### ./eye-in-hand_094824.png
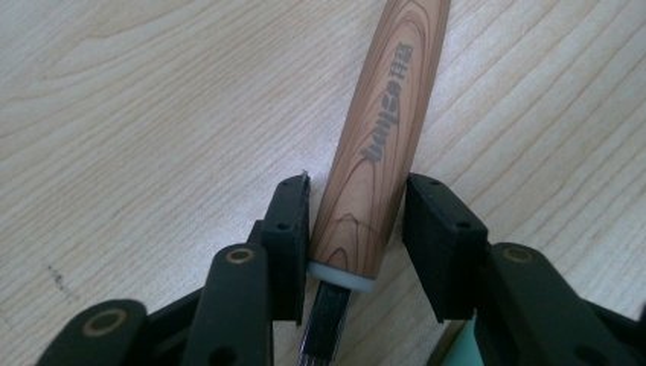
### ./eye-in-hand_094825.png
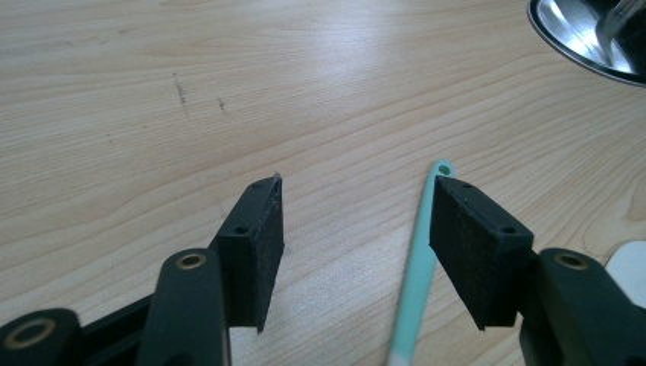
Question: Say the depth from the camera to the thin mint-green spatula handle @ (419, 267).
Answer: 16.0 centimeters.

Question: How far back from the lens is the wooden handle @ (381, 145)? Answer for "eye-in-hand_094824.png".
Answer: 8.6 centimeters.

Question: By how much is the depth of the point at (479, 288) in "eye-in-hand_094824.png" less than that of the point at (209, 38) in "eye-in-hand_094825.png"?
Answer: 16.8 centimeters.

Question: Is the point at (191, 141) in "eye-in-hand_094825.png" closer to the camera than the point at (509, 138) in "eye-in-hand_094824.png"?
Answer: No.

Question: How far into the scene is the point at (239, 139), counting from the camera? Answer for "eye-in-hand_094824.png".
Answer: 11.9 centimeters.

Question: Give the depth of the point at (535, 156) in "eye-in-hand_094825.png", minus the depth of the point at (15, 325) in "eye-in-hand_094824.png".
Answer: 9.6 centimeters.

